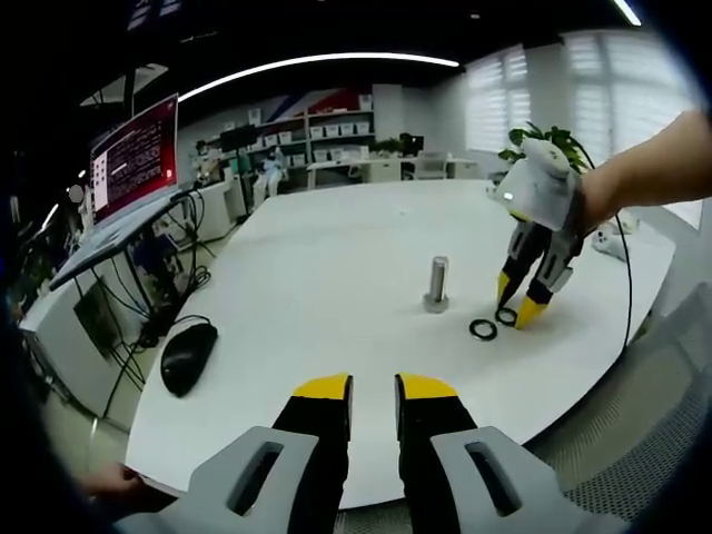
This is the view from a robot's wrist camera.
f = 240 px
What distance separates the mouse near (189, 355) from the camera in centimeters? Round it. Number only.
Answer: 20
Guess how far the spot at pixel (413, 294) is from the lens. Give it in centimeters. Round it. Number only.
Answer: 32
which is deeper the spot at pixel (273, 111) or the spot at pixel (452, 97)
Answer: spot at pixel (273, 111)
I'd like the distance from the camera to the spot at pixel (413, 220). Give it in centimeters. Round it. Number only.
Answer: 59
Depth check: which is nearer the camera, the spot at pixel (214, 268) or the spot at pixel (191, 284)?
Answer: spot at pixel (191, 284)
